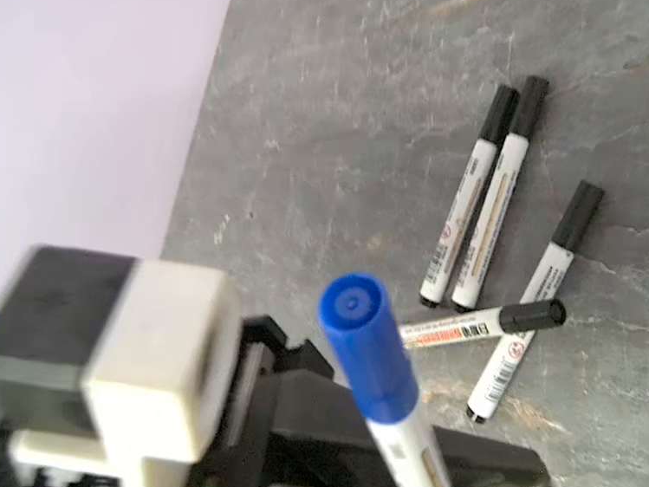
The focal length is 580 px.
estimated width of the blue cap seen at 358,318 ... 1.1 centimeters
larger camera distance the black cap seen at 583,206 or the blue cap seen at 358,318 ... The black cap
